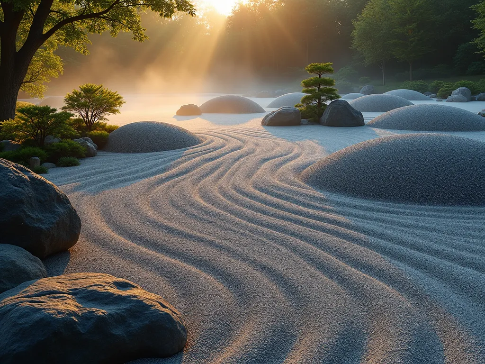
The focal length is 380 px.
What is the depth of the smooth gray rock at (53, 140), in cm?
765.6
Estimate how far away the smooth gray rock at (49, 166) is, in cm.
665.6
